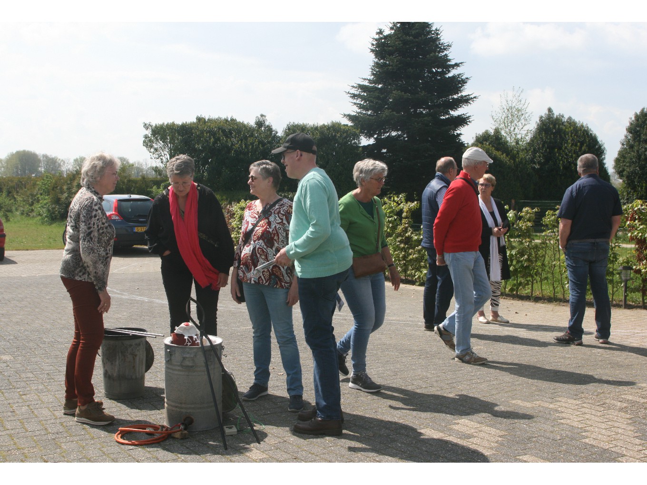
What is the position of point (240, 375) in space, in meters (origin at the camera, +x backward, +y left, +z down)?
(-5.92, 0.77, 1.23)

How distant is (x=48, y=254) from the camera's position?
64.3 feet

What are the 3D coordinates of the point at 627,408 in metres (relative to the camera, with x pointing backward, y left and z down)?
(-4.92, -2.34, 1.27)

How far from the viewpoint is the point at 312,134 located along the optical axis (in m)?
46.2

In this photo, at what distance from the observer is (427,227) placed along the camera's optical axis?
787 centimetres

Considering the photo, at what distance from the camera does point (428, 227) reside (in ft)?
25.8

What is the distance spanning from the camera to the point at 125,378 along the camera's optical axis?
200 inches

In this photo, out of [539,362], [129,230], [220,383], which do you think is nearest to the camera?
[220,383]

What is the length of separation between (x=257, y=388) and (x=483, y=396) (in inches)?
73.2

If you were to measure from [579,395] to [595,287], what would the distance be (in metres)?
2.32

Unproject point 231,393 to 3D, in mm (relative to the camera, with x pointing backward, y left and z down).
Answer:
(-4684, 673, 1105)

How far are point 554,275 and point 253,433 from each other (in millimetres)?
7753

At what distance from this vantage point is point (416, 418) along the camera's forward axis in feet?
15.4

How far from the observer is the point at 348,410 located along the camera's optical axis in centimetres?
490

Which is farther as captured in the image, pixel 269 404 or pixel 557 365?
pixel 557 365

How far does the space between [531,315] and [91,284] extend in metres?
6.76

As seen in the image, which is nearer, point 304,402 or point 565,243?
point 304,402

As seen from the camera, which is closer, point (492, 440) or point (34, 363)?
point (492, 440)

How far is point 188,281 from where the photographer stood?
5.30 meters

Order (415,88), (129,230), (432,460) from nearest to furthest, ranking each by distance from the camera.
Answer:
1. (432,460)
2. (129,230)
3. (415,88)

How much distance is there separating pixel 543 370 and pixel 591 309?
393 cm

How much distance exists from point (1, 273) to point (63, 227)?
1974cm

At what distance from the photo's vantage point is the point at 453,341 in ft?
23.1
